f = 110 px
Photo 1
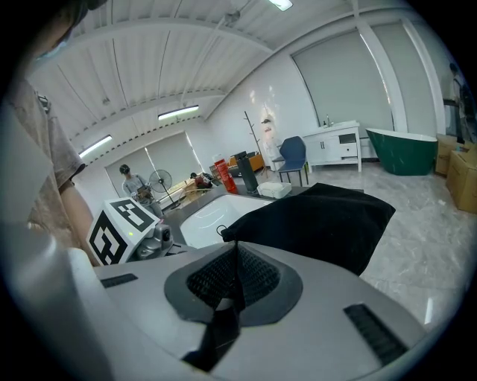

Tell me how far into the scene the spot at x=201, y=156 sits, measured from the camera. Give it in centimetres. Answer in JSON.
{"result_cm": 480}
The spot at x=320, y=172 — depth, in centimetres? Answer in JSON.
{"result_cm": 191}
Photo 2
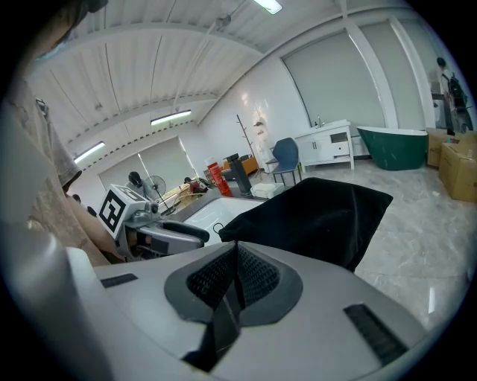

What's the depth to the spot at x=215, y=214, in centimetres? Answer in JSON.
{"result_cm": 58}
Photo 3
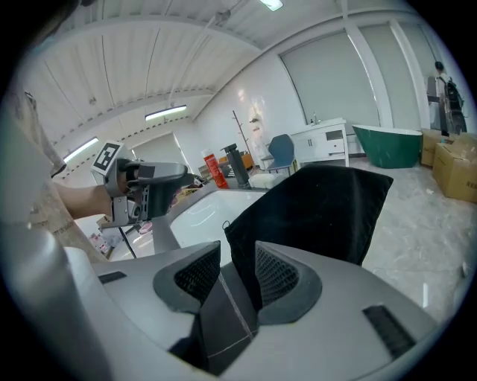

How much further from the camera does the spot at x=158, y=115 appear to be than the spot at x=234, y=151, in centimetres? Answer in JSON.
{"result_cm": 184}
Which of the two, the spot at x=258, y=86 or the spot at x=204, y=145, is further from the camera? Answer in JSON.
{"result": "spot at x=204, y=145"}
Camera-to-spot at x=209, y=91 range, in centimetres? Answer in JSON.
{"result_cm": 285}
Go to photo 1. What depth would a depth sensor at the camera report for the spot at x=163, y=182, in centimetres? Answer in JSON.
{"result_cm": 399}
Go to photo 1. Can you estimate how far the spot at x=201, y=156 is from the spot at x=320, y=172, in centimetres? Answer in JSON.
{"result_cm": 449}
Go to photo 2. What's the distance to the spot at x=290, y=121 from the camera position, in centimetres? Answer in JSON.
{"result_cm": 225}
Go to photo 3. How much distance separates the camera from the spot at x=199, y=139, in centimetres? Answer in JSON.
{"result_cm": 477}
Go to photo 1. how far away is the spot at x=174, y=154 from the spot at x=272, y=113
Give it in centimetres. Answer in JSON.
{"result_cm": 396}
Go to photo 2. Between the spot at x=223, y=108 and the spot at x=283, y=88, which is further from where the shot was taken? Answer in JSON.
{"result": "spot at x=223, y=108"}
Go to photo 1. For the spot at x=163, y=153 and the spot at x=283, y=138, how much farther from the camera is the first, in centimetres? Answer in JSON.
{"result_cm": 132}
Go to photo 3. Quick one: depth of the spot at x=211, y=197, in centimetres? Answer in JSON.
{"result_cm": 61}
